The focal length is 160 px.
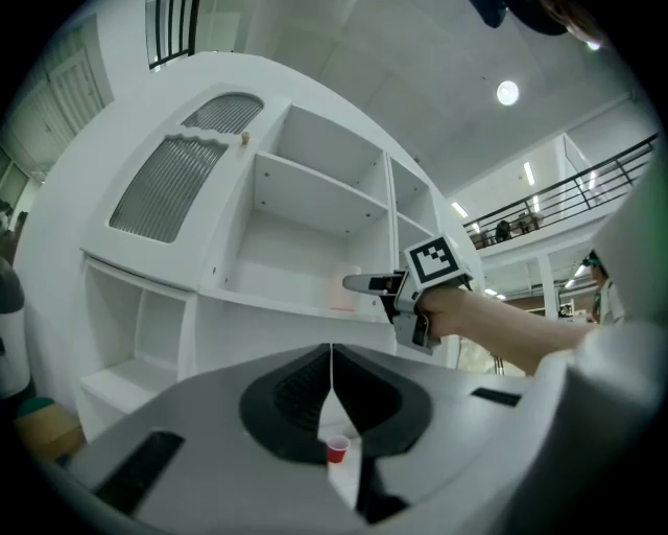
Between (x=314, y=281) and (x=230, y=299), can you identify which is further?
(x=314, y=281)

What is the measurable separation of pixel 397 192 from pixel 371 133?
29.04 inches

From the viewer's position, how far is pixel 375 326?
62.6 centimetres

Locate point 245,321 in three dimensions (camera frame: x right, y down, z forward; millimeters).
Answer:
(-261, 162, 427)

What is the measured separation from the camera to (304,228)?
0.574 meters

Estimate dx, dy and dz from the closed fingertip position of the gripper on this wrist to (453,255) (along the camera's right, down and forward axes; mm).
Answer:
(146, -69, 61)

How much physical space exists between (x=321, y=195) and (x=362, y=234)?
207 mm

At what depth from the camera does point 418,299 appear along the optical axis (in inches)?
7.33

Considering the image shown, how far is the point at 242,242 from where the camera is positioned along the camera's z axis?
1.527ft

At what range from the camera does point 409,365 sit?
0.230 ft

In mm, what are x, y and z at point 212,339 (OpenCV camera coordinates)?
(-298, 178, 316)

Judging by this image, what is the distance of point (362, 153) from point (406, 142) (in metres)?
4.661

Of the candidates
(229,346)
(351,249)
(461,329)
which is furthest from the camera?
(351,249)

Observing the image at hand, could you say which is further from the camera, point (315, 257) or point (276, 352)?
point (315, 257)

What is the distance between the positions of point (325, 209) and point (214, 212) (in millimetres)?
323

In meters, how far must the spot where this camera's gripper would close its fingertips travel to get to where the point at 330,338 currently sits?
0.466

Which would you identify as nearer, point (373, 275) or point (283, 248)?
point (373, 275)

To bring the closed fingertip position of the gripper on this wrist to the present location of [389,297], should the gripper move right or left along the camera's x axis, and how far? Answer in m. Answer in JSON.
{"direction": "right", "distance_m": 0.079}

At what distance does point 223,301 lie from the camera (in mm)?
400

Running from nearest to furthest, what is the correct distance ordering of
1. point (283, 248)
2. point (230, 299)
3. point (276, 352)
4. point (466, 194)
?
point (230, 299), point (276, 352), point (283, 248), point (466, 194)

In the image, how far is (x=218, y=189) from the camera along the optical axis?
0.234 m

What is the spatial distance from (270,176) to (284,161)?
62 millimetres

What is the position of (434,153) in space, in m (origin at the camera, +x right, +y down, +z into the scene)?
(3.008, -3.372, 3.532)

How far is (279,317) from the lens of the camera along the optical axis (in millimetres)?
475

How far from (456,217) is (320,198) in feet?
5.739

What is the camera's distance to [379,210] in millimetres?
449

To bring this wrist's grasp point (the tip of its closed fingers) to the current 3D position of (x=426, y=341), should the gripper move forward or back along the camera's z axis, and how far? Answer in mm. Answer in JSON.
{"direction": "forward", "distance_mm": 83}
